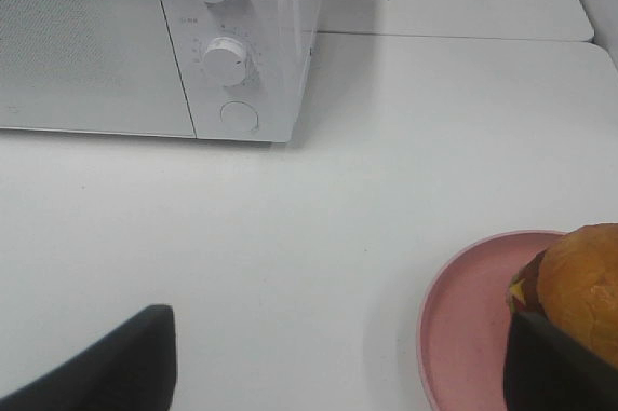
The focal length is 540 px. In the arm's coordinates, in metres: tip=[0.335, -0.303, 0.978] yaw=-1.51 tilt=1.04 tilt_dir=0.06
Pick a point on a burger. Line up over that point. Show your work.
Burger: at (610, 296)
Where the gripper would land: below the picture
Error right in the picture ≈ 0.151 m
Error up in the picture ≈ 0.097 m
Picture right, in the arm's axes = (cos(yaw), sin(yaw)) = (cos(-1.51), sin(-1.51)) = (0.061, -0.998)
Picture up, in the arm's axes = (-sin(yaw), cos(yaw)) = (0.998, 0.061)
Move = error right × picture right + error up × picture up = 0.151 × (0.061, -0.998) + 0.097 × (0.998, 0.061) = (0.106, -0.145) m
Goal = tip + move = (0.335, -0.303) + (0.106, -0.145) = (0.441, -0.448) m
Length of the move = √(0.106² + (-0.145)²) = 0.180 m
Already lined up (within 0.02 m)? 0.180 ≥ 0.02, so no
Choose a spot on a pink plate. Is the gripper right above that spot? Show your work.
Pink plate: at (465, 344)
Where the gripper would land: below the picture
Error right in the picture ≈ 0.092 m
Error up in the picture ≈ 0.111 m
Picture right, in the arm's axes = (cos(yaw), sin(yaw)) = (cos(-1.51), sin(-1.51)) = (0.061, -0.998)
Picture up, in the arm's axes = (-sin(yaw), cos(yaw)) = (0.998, 0.061)
Move = error right × picture right + error up × picture up = 0.092 × (0.061, -0.998) + 0.111 × (0.998, 0.061) = (0.116, -0.085) m
Goal = tip + move = (0.335, -0.303) + (0.116, -0.085) = (0.451, -0.388) m
Length of the move = √(0.116² + (-0.085)²) = 0.144 m
Lined up (within 0.02 m)? 0.144 ≥ 0.02, so no
